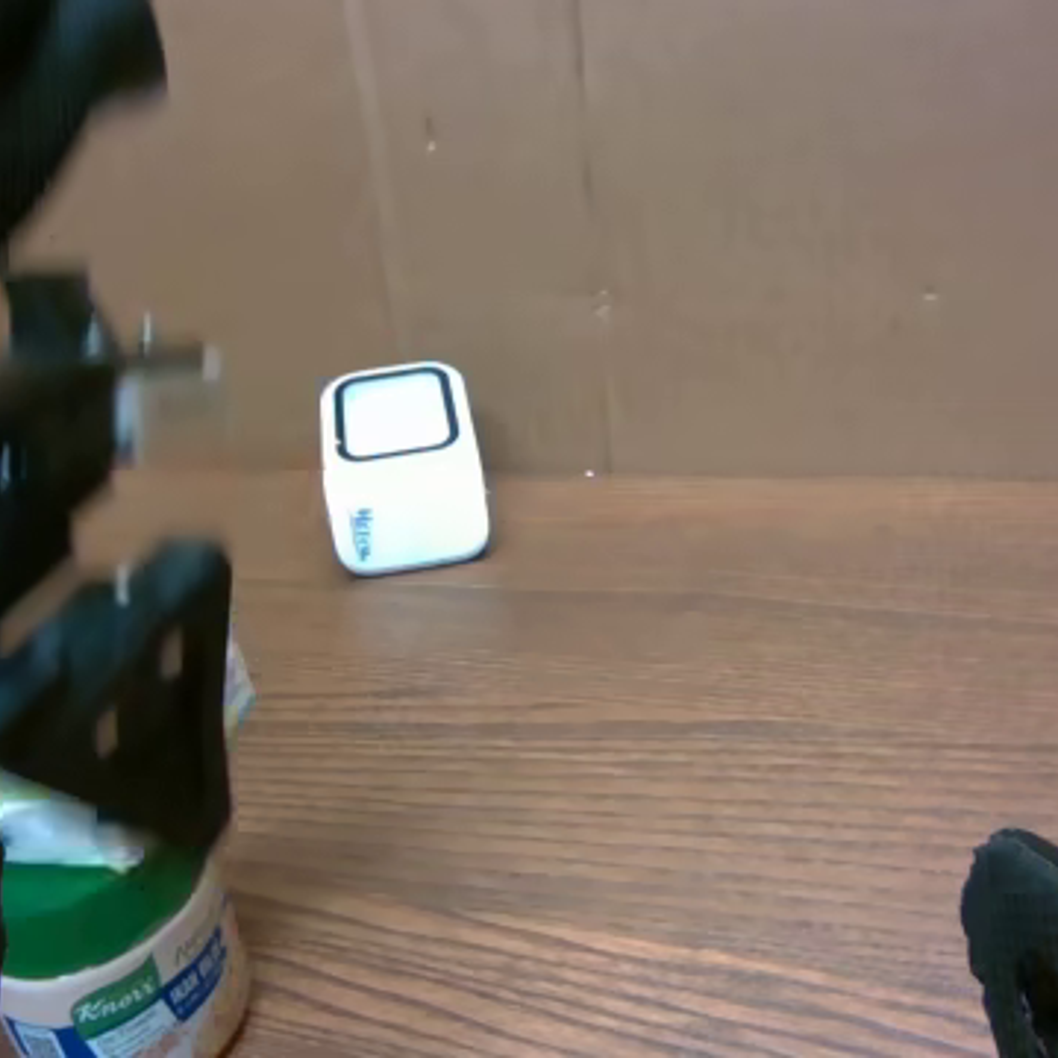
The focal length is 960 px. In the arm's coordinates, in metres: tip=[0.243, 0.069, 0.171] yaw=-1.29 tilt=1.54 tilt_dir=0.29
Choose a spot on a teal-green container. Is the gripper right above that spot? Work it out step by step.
Teal-green container: pixel (124, 941)
Spot straight below the gripper: below the picture
Offset right in the picture ≈ -0.116 m
Offset up in the picture ≈ 0.103 m
Picture right, in the arm's axes = (cos(yaw), sin(yaw)) = (cos(-1.29), sin(-1.29)) = (0.277, -0.961)
Picture up, in the arm's axes = (-sin(yaw), cos(yaw)) = (0.961, 0.277)
Move = offset right · picture right + offset up · picture up = -0.116 · (0.277, -0.961) + 0.103 · (0.961, 0.277) = (0.067, 0.140) m
New position = tip + move = (0.243, 0.069) + (0.067, 0.140) = (0.310, 0.209) m
Distance to move = √(0.067² + 0.140²) = 0.155 m
Lined up (within 0.02 m)? 0.155 ≥ 0.02, so no
